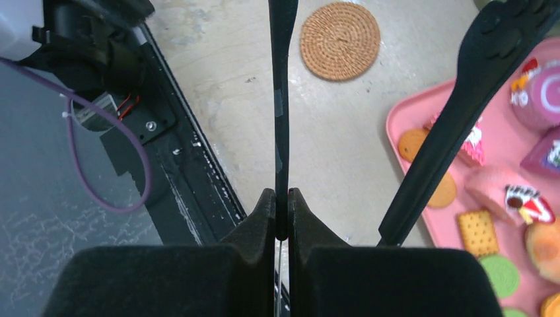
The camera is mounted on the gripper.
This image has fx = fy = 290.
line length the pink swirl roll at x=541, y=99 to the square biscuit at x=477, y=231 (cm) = 14.7
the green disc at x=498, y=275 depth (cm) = 30.2
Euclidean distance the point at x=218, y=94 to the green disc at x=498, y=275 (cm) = 38.9
